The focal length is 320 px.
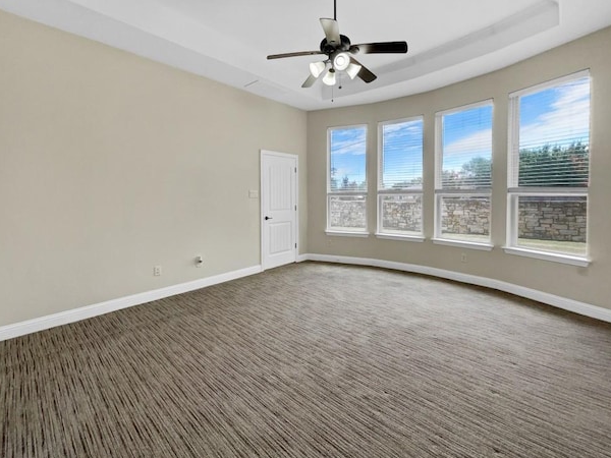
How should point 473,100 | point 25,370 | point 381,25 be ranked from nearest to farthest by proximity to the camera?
1. point 25,370
2. point 381,25
3. point 473,100

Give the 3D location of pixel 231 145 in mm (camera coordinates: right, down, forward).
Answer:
(-1156, -1310, 4970)

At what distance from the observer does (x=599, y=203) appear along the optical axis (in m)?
3.43

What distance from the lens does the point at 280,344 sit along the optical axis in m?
2.85

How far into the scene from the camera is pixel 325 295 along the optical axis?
4.26 metres

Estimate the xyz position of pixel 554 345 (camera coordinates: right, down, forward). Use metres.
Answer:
(2.15, 1.01, 2.84)

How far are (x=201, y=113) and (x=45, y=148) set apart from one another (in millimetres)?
1961

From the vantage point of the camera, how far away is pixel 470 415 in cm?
193

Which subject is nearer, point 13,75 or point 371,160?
point 13,75

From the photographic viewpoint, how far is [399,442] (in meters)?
1.72

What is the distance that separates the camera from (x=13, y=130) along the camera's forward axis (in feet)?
9.51

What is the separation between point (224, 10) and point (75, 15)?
140 centimetres

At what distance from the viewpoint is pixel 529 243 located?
4191 mm

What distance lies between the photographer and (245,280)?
503 centimetres

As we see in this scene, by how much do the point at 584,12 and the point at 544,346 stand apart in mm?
3071

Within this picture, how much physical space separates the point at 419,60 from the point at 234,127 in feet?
9.36

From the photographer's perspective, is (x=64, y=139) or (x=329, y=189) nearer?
(x=64, y=139)

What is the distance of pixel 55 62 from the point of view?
313 cm

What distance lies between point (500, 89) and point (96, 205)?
17.2ft

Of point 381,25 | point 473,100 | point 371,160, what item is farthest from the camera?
point 371,160

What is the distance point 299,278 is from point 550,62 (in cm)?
423

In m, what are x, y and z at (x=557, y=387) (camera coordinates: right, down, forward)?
(1.70, 1.07, 2.22)

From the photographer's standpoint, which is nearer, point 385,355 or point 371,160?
point 385,355
